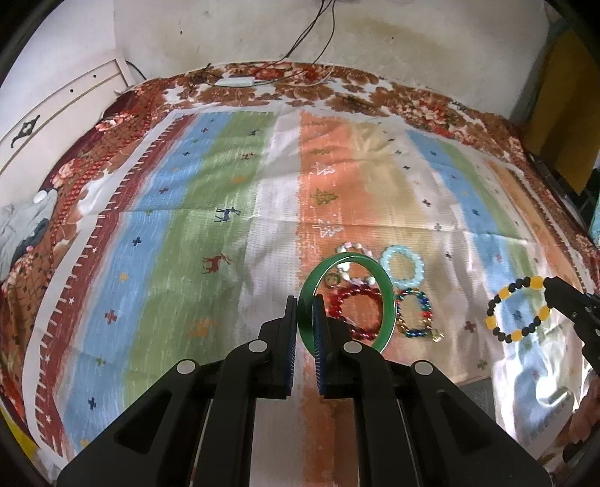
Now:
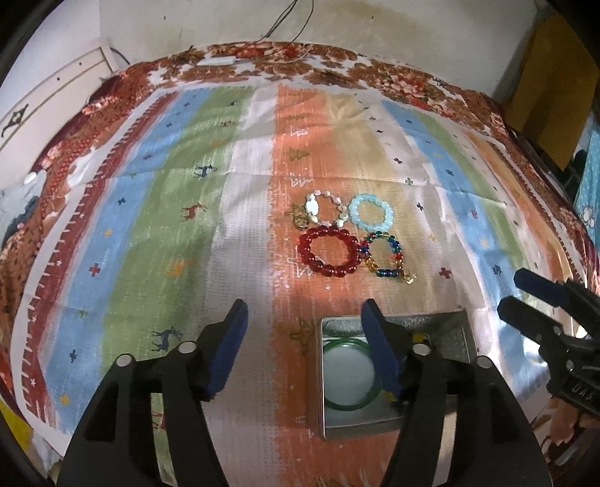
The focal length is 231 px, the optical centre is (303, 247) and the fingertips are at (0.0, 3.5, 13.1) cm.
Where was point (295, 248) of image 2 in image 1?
[326, 310]
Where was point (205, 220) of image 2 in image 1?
[229, 274]
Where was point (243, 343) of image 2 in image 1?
[276, 409]
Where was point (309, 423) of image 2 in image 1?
[336, 478]
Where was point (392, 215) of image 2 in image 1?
[422, 268]
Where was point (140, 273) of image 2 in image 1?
[161, 329]
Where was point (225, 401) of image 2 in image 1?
[256, 461]
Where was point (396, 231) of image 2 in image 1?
[426, 286]
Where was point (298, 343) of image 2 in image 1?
[328, 407]
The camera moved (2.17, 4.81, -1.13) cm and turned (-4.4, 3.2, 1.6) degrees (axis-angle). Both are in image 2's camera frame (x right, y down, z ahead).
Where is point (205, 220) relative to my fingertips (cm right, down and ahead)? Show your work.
In image 1: (229, 274)
Lens distortion: too large to triangulate
Estimated depth ≈ 26.2 cm
Right of the camera ≈ -12.0 cm
Down from the camera ≈ -3.3 cm
From the fingertips = (right, down, depth) - fingertips = (-12.0, -3.3, 26.2) - (0.0, 3.5, 13.1) = (-12.0, -6.8, 13.1) cm
If I closed now, would that point be between the fingertips? no
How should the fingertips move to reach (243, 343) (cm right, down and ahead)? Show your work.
In image 1: (276, 409)
Lens distortion: too large to triangulate
Estimated depth ≈ 19.2 cm
Right of the camera ≈ -5.5 cm
Down from the camera ≈ 8.8 cm
From the fingertips = (right, down, depth) - fingertips = (-5.5, 8.8, 19.2) - (0.0, 3.5, 13.1) = (-5.5, 5.3, 6.1) cm
If I closed now, would that point be between the fingertips? no
